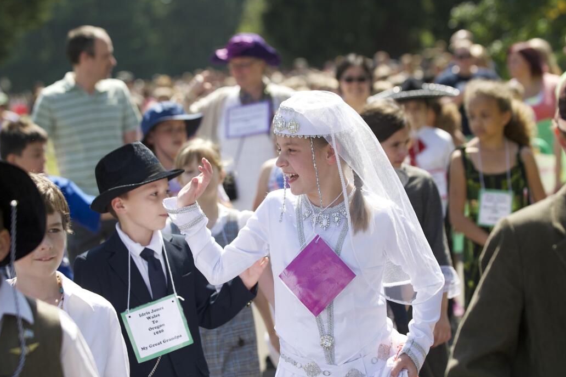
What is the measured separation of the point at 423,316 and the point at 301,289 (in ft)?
1.79

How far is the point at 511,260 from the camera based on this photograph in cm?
263

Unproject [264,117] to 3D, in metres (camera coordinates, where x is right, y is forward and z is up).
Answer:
(-0.16, 7.38, 0.59)

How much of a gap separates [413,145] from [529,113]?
1030 millimetres

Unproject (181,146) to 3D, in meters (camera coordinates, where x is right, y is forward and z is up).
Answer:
(-0.76, 6.60, 0.31)

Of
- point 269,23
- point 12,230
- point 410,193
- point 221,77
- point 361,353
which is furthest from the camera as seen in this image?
point 269,23

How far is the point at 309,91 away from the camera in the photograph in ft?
12.6

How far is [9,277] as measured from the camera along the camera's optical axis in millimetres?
4195

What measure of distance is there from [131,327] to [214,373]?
1.04m

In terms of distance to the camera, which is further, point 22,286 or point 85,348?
point 22,286

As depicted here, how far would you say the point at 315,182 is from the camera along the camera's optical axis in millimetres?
3754

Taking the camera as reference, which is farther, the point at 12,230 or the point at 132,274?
the point at 132,274

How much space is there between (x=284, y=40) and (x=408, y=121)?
43.7 m

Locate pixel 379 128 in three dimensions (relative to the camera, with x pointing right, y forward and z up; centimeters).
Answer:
(54, 498, 34)

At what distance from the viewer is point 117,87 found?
7.83 m

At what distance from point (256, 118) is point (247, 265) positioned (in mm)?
3637

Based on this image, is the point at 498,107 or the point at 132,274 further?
the point at 498,107

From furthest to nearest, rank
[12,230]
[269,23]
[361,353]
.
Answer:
[269,23] → [361,353] → [12,230]

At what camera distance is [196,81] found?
28.5 ft

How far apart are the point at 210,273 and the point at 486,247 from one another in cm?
148

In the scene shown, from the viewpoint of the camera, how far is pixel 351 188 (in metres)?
3.82

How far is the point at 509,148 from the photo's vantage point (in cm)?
635

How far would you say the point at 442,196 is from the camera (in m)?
6.95
